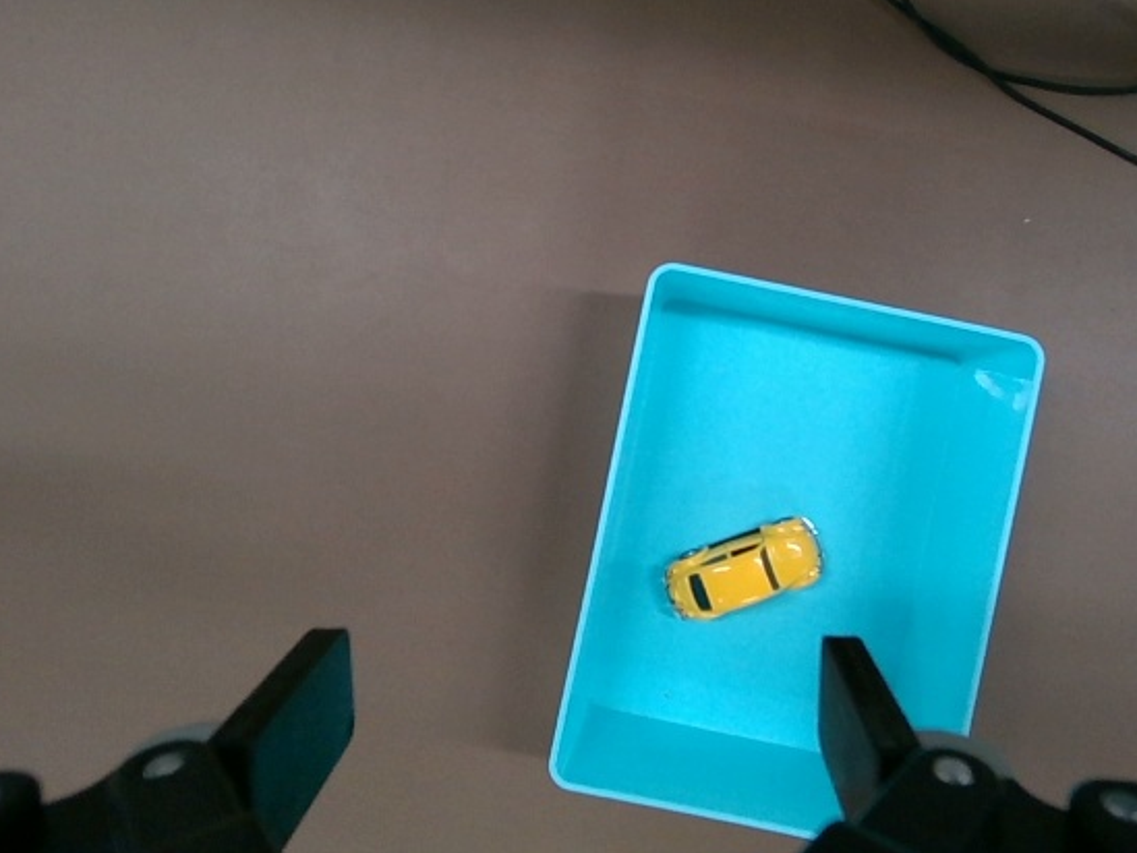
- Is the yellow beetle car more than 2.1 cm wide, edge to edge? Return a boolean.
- true
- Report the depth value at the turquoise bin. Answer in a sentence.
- It's roughly 56.4 cm from the lens.
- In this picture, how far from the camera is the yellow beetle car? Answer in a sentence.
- The depth is 53.6 cm.
